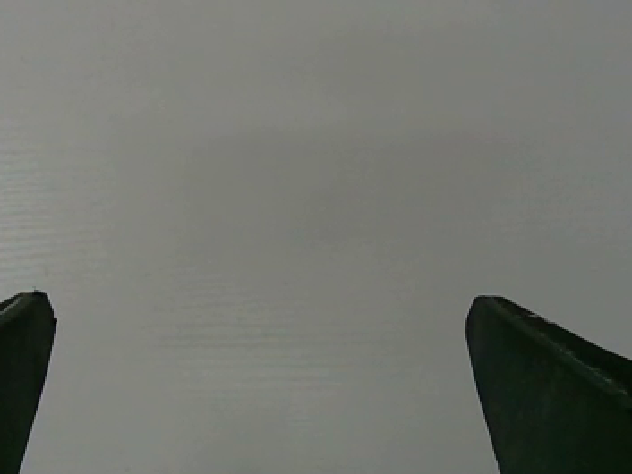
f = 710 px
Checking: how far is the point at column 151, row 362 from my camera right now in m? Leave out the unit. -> 0.276
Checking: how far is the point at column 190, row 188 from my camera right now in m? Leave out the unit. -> 0.297
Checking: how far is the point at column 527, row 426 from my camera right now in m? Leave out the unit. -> 0.120
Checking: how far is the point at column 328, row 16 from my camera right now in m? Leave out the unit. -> 0.334
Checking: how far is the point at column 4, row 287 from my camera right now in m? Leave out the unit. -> 0.269
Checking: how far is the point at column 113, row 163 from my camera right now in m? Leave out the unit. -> 0.292
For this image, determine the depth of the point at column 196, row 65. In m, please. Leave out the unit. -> 0.312
